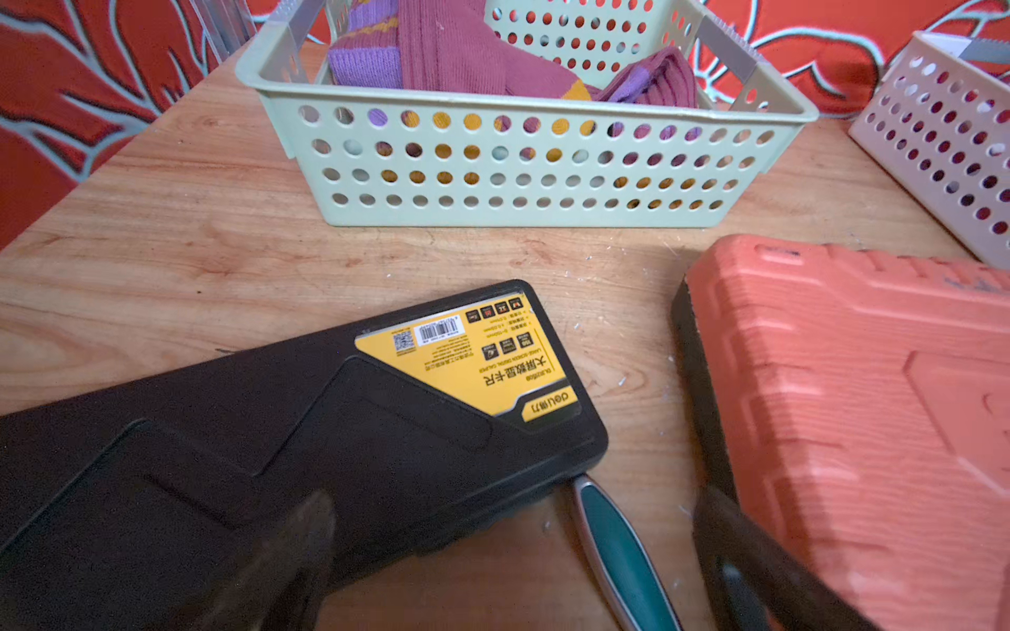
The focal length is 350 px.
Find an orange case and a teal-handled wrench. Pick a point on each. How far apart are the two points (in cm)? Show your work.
Orange case: pixel (857, 347), depth ≈ 13.7 cm
Teal-handled wrench: pixel (612, 544), depth ≈ 12.9 cm
Gap in the image plane ≈ 11.8 cm
Depth gap = 13.7 - 12.9 = 0.8 cm
Distance = √(gap in the image plane² + depth gap²) = √(11.8² + 0.8²) = 11.8 cm
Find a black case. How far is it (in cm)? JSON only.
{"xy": [142, 469], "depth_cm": 11.7}
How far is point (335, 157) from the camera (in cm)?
18.1
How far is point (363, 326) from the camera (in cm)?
15.5
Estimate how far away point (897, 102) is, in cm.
32.2
